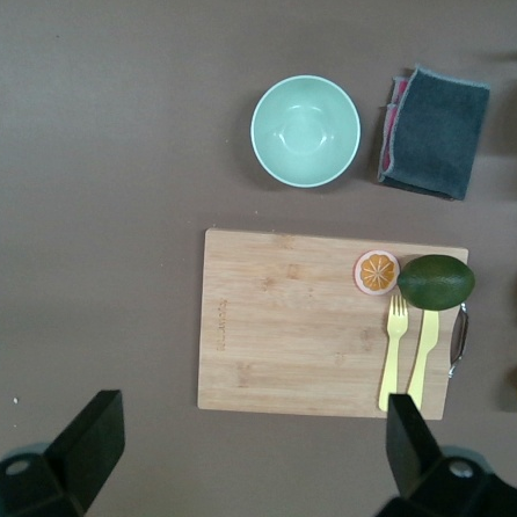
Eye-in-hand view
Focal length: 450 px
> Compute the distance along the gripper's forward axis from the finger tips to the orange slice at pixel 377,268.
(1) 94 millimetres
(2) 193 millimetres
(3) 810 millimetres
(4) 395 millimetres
(4)
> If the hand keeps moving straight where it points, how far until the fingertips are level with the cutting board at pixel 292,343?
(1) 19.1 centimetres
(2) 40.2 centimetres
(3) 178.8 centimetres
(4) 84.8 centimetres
(2)
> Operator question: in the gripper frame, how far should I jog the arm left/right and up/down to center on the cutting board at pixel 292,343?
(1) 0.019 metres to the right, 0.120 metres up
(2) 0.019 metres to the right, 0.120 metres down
(2)
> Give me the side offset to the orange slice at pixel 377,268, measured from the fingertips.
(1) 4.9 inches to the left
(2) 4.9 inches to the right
(2)
